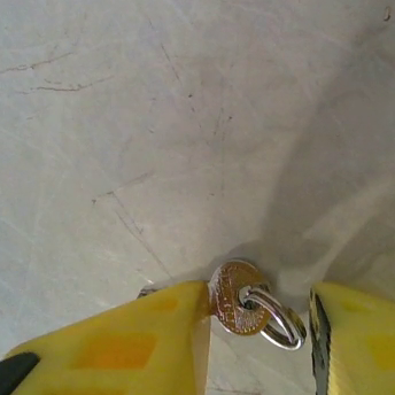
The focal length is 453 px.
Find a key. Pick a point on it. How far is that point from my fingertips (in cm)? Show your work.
Where the fingertips would meet: at (258, 305), depth ~ 9.3 cm
Key: at (234, 298), depth ~ 9.3 cm
Forward = object depth - fingertip depth = 9.3 - 9.3 = 0.0 cm
Right of the fingertips ~ -0.5 cm
Down from the fingertips ~ -0.1 cm
Distance = sqrt(forward**2 + right**2 + down**2) = sqrt(0.0**2 + (-0.5)**2 + (-0.1)**2) = 0.5 cm
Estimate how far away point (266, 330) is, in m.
0.094
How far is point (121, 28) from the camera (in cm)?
8.7
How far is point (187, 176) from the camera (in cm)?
9.2
